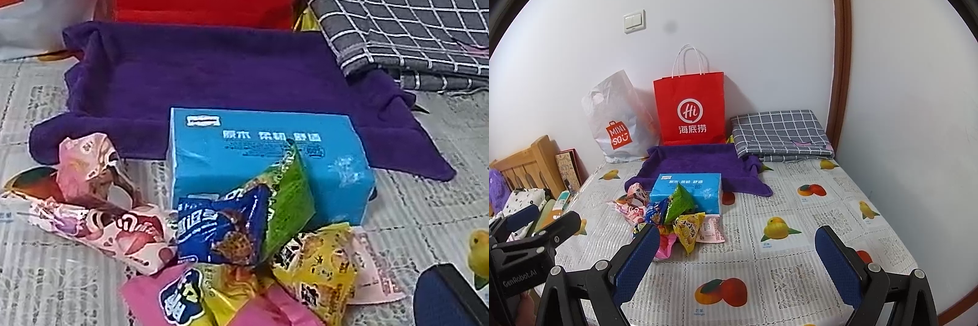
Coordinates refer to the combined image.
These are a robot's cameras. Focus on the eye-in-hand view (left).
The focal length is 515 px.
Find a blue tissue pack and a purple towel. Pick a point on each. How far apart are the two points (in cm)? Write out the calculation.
Blue tissue pack: pixel (260, 159), depth ≈ 37.9 cm
Purple towel: pixel (202, 84), depth ≈ 56.7 cm
Offset in the image plane ≈ 8.1 cm
Depth offset = 56.7 - 37.9 = 18.8 cm
Straight-line distance = √(offset in the image plane² + depth offset²) = √(8.1² + 18.8²) = 20.5 cm
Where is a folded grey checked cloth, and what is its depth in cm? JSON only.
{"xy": [420, 25], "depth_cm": 64.8}
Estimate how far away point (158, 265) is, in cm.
31.3
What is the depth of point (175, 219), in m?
0.35
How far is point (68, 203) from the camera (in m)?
0.39
